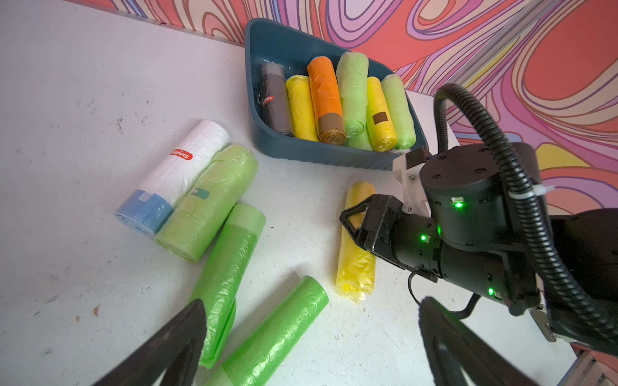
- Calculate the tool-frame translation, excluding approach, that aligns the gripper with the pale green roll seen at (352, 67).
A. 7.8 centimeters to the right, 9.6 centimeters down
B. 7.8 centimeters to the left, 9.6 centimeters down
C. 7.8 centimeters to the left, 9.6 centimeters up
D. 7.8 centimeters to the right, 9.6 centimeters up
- D.
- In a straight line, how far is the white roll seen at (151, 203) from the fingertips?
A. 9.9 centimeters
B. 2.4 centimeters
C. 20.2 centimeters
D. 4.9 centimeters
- C.
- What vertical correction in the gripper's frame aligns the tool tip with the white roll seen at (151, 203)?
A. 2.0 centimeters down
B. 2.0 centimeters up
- A.
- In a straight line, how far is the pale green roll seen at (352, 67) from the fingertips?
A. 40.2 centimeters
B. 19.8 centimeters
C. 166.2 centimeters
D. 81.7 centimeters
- A.
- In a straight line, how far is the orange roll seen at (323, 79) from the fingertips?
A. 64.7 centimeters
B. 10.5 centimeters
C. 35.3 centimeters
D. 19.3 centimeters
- C.
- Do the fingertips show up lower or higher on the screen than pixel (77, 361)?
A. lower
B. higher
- B.
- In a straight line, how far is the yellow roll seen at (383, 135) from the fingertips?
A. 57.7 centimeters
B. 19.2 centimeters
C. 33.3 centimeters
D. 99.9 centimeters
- C.
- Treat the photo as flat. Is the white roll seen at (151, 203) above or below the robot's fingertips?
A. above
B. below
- A.
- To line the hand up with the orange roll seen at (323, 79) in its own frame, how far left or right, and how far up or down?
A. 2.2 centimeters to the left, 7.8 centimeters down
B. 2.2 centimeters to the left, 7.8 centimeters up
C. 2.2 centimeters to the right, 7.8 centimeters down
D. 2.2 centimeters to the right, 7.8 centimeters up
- D.
